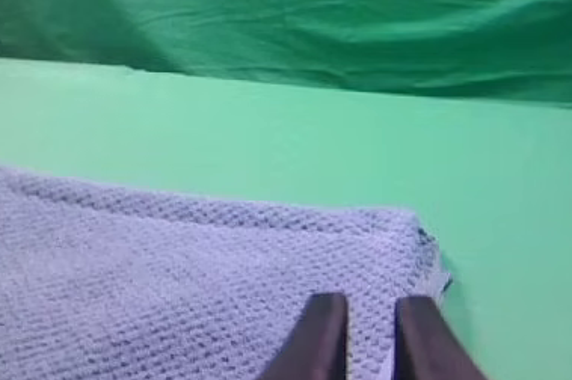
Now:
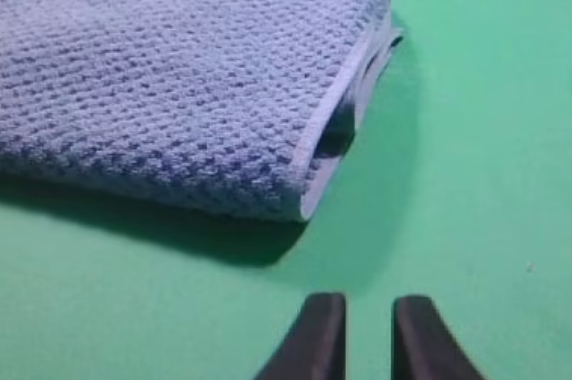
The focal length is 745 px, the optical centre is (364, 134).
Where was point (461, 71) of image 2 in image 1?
[509, 312]
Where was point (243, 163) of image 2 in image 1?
out of view
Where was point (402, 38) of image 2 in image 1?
[451, 281]
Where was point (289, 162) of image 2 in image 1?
out of view
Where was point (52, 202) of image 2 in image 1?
out of view
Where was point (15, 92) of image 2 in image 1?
[114, 376]
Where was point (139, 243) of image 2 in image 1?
out of view
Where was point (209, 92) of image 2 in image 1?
hidden
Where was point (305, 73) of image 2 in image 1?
[366, 335]
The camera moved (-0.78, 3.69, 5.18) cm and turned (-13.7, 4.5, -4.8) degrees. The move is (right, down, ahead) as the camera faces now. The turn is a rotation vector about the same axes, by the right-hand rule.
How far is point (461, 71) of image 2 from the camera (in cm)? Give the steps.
Match in image 1: (509, 312)
Lens distortion: small
Corrected for the turn = (509, 312) rotated by (13.7, -4.5, 4.8) degrees = (438, 138)
Disparity in y = 138 - 71 = 67 px
Pixels from centre = 138 - 134 = 4 px
Depth = (focal length × move down - pixels from centre × move ahead) / disparity = (745 × 3.69 - 4 × 5.18) / 67 = (2749.05 - 20.72) / 67 = 2728.33 / 67 = 40.7 cm
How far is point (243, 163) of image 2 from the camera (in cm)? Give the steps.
Match in image 1: out of view, so can't triangulate
Estimated depth ≈ 29.6 cm
